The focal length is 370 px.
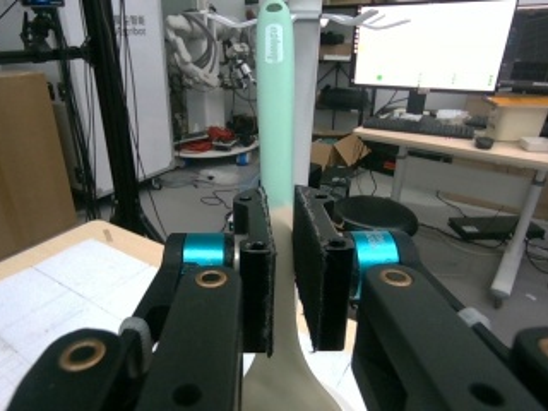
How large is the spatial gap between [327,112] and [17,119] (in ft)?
8.183

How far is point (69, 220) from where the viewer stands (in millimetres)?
2102

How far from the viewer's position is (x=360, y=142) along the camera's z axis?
2923 millimetres

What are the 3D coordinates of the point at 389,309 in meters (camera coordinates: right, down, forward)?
(0.019, 0.017, 0.062)

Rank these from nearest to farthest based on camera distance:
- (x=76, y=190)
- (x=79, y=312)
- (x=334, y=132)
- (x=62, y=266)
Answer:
(x=79, y=312), (x=62, y=266), (x=76, y=190), (x=334, y=132)

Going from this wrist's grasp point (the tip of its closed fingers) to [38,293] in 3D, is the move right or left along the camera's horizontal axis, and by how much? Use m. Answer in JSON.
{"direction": "left", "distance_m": 0.409}

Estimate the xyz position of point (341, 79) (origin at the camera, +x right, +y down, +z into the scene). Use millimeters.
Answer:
(592, -1118, 3364)

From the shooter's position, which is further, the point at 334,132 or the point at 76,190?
the point at 334,132

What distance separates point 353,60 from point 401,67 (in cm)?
22.3

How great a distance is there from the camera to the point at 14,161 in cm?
175.9

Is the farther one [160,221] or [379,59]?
[160,221]

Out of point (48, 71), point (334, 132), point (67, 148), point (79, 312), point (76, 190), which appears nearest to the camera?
point (79, 312)

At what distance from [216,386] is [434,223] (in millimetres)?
2455

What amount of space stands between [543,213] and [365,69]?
4.610 feet

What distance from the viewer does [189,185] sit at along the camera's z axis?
2.762 metres

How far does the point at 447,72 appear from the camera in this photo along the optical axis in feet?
5.238

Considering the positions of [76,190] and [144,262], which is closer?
[144,262]

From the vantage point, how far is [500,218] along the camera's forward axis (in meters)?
2.231

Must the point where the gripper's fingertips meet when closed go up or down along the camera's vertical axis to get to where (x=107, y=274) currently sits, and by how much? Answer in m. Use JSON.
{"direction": "down", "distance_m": 0.123}

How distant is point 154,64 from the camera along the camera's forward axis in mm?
2542

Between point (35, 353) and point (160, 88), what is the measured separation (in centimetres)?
243.1

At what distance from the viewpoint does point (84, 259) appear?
71.4 cm

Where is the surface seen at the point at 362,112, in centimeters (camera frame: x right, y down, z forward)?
(72.5, -77.7, 317.0)

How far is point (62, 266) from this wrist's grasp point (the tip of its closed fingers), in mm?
715

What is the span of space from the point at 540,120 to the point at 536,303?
2.516 feet

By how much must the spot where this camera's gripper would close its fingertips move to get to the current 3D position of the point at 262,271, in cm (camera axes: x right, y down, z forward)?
(-0.1, 0.7, -3.4)

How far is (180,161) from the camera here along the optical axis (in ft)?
10.277
